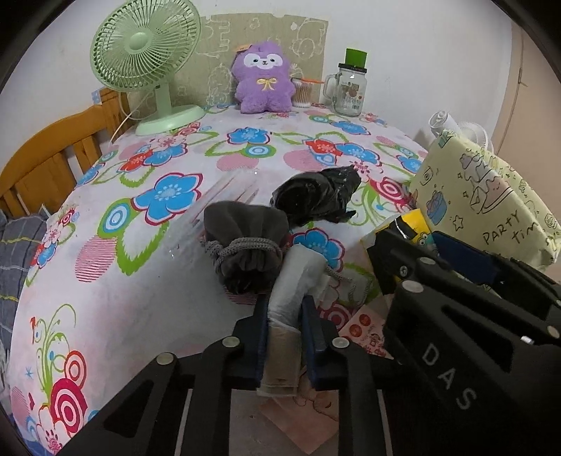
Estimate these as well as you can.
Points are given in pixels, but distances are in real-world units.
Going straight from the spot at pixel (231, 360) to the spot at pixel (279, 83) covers 51 centimetres.
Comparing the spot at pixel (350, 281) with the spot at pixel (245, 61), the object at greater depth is the spot at pixel (245, 61).
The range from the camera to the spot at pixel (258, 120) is 38 centimetres.
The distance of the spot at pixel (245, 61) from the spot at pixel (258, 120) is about 18 centimetres.
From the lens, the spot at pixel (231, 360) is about 7 centimetres away.
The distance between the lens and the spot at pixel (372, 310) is 14 centimetres.
